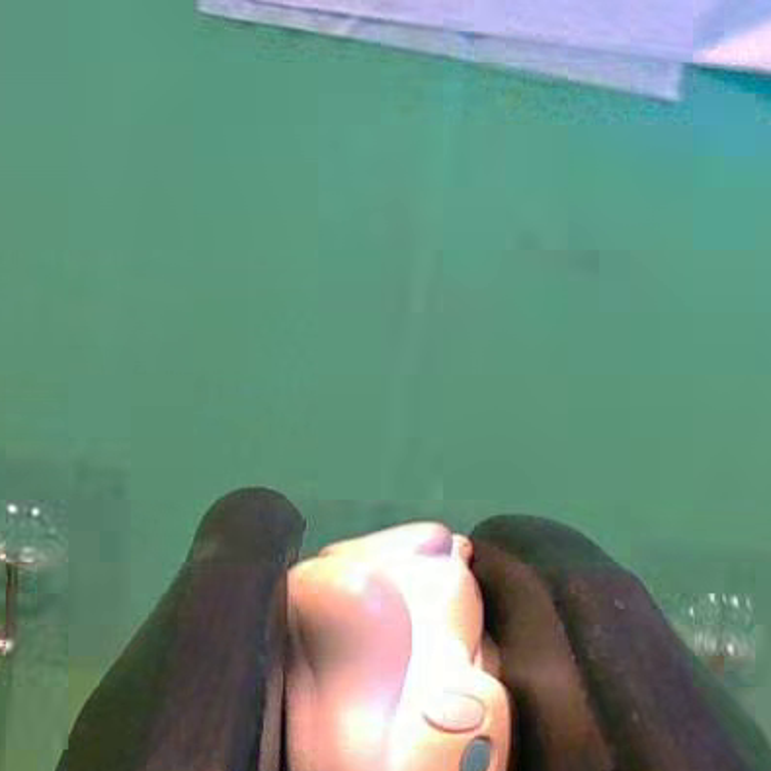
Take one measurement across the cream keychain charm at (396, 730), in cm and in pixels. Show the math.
Real span ≈ 2.0 cm
Opposite edges: (287, 730), (508, 730)
Span in the image = 508 - 287 = 221 px
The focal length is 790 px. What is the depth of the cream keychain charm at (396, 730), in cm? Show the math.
Distance from the camera = focal length * real span / span in the image = 790 * 2.0 / 221 = 7.1 cm
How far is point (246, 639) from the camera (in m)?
0.066
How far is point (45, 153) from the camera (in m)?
0.163
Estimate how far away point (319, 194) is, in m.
0.166
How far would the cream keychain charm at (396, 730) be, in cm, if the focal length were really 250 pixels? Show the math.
Distance from the camera = focal length * real span / span in the image = 250 * 2.0 / 221 = 2.3 cm
